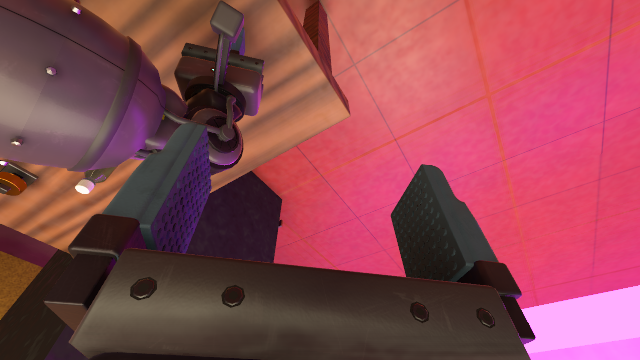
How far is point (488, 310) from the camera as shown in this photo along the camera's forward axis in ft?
0.23

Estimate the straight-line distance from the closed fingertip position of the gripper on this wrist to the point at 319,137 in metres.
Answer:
1.31

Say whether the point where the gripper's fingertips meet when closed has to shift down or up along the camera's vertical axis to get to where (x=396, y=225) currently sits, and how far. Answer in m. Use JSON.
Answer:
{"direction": "down", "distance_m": 0.025}

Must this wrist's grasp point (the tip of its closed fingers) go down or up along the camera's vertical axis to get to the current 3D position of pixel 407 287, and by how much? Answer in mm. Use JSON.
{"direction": "down", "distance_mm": 29}

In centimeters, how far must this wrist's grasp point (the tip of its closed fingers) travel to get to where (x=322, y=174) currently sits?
146.5

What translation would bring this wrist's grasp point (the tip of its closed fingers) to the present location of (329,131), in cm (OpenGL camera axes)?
(5.2, 24.7, -126.5)

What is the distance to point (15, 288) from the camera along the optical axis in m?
1.41

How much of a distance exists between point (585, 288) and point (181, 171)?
3.69 meters

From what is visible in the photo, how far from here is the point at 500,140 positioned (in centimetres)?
143.4

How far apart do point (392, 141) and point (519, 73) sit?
610mm

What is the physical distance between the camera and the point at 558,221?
1.89 meters

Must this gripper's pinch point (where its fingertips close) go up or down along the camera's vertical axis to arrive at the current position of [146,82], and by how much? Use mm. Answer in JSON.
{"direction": "up", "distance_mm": 75}

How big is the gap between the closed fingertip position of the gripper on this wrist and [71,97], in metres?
0.17

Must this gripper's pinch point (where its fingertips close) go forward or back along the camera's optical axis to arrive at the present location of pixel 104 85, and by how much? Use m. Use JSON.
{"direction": "forward", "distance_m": 0.054}

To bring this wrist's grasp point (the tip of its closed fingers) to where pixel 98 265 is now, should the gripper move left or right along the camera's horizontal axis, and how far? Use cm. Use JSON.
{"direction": "left", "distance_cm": 4.8}

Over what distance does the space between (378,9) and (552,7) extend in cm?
65.6

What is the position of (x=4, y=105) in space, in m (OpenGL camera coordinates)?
(-0.182, 0.043, -0.157)

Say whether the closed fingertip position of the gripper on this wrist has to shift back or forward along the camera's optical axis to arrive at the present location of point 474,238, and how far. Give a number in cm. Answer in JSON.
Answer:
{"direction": "back", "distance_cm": 3.5}

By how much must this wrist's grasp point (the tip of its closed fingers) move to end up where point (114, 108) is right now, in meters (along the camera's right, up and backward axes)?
(-0.141, 0.049, -0.060)

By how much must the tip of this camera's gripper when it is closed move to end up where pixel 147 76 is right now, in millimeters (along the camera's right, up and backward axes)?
(-133, 80, -84)
